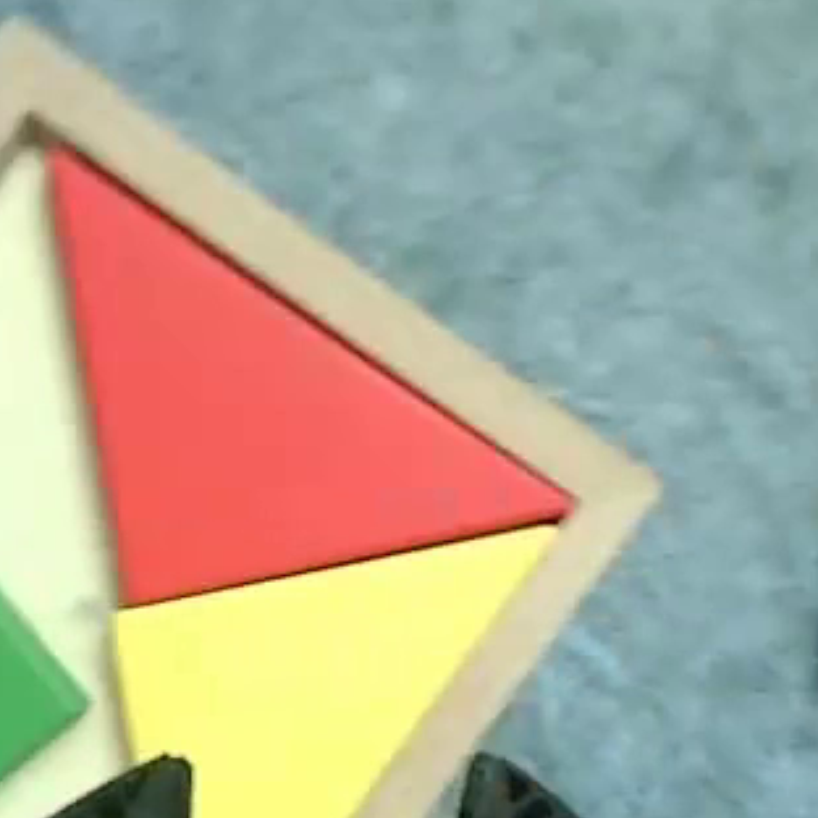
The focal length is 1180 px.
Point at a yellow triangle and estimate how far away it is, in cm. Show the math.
Pixel: (292, 682)
Edges: (131, 610), (373, 782)
Apparent size = sqrt((373 - 131)^2 + (782 - 610)^2) = 297 px
True size: about 4.4 cm
Depth = focal length * true size / apparent size = 1180 * 4.4 / 297 = 17.5 cm
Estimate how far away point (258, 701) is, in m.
0.176
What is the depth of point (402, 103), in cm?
17.8
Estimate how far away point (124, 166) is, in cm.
17.0
